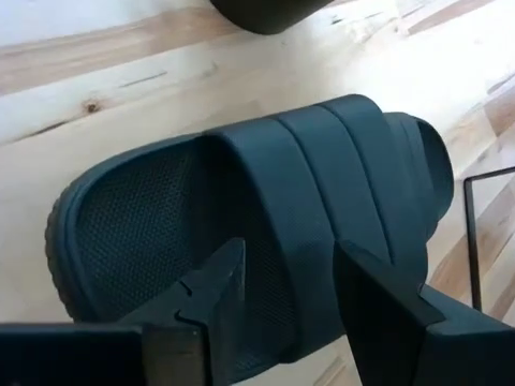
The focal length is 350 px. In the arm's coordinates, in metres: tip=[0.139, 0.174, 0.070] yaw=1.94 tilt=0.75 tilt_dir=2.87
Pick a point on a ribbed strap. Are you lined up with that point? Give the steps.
Ribbed strap: pixel (288, 214)
Going straight down, the gripper lands at: (288, 256)
Error right in the image ~ -0.001 m
Error up in the image ~ 0.013 m
Image right, in the arm's axes = (cos(yaw), sin(yaw)) = (cos(1.94), sin(1.94)) = (-0.361, 0.933)
Image up, in the arm's axes = (-sin(yaw), cos(yaw)) = (-0.933, -0.361)
Move = error right * image right + error up * image up = -0.001 * (-0.361, 0.933) + 0.013 * (-0.933, -0.361) = (-0.012, -0.006) m
Goal = tip + move = (0.139, 0.174) + (-0.012, -0.006) = (0.127, 0.168) m
Distance to move = sqrt((-0.012)**2 + (-0.006)**2) = 0.013 m
Lined up (within 0.02 m)? 0.013 < 0.02, so yes
